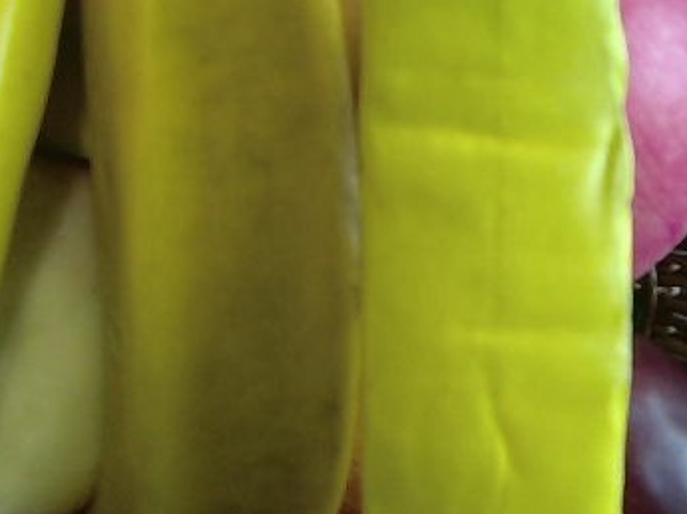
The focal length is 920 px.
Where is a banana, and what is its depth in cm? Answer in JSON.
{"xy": [496, 222], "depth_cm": 9.9}
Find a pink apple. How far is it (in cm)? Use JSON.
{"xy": [670, 88], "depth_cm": 14.6}
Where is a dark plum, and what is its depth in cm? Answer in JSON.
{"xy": [686, 501], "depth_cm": 17.6}
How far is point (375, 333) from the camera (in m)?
0.105
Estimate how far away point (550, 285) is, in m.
0.098
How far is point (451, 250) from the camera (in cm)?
10.0
